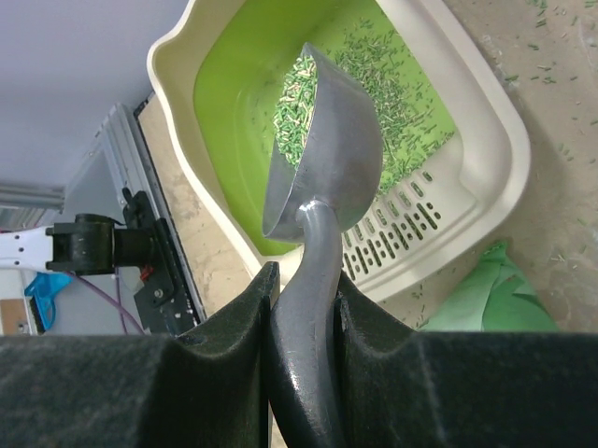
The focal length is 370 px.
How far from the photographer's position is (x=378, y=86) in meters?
0.397

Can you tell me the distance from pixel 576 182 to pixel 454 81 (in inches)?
5.63

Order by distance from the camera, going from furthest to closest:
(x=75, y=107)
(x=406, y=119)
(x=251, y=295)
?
(x=75, y=107) > (x=406, y=119) > (x=251, y=295)

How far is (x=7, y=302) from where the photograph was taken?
2.477m

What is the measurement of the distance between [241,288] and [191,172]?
0.678 ft

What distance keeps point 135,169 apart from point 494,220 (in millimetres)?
613

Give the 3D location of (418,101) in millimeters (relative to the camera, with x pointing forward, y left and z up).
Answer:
(375, -116, 131)

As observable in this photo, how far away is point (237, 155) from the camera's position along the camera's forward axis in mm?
476

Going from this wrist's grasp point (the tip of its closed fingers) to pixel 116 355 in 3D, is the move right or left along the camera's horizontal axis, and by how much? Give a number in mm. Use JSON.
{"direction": "left", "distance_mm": 16}

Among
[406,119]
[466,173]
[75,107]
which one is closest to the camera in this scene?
[466,173]

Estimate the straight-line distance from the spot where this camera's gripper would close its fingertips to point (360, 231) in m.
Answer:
0.175

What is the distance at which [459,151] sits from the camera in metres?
0.266

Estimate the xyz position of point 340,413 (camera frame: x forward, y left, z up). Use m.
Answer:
(0.081, -0.008, -0.041)

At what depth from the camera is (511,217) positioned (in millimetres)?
326

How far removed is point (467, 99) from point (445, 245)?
10.5 centimetres

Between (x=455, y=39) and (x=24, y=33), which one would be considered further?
(x=24, y=33)

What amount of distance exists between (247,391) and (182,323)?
543mm

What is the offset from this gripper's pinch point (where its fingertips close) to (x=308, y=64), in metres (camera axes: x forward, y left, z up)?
(0.009, -0.003, 0.087)

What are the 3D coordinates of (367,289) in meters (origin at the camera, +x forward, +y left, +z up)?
(0.305, -0.052, -0.051)

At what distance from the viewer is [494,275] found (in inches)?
11.80

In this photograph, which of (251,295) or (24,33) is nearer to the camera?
(251,295)

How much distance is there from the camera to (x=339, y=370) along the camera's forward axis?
9.4cm

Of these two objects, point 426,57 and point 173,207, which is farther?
point 173,207

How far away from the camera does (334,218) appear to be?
135 millimetres

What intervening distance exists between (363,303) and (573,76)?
0.329m

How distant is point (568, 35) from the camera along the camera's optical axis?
307 millimetres

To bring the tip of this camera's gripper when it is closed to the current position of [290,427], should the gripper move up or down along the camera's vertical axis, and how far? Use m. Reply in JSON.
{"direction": "down", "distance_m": 0.028}
